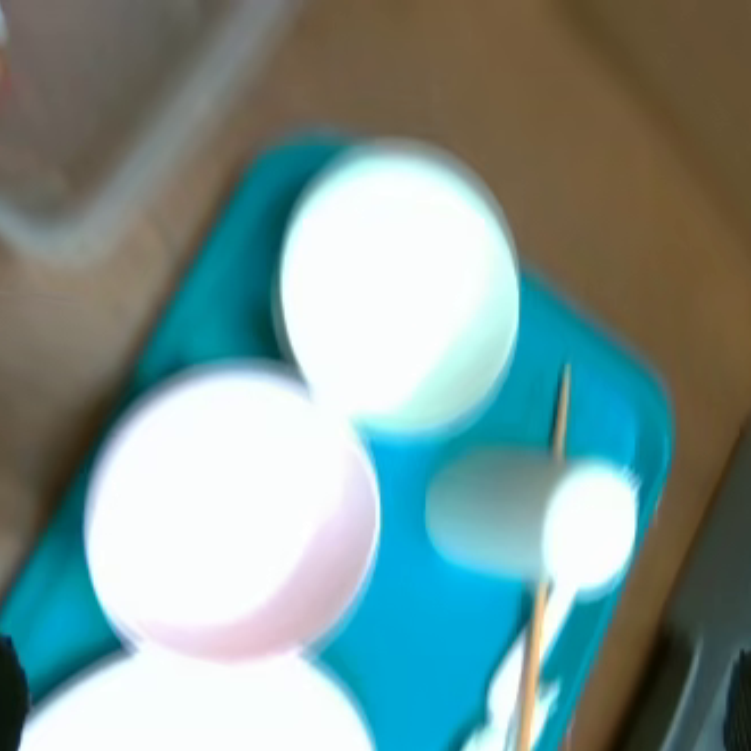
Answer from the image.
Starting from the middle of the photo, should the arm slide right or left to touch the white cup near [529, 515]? right
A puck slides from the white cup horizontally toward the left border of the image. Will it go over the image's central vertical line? yes
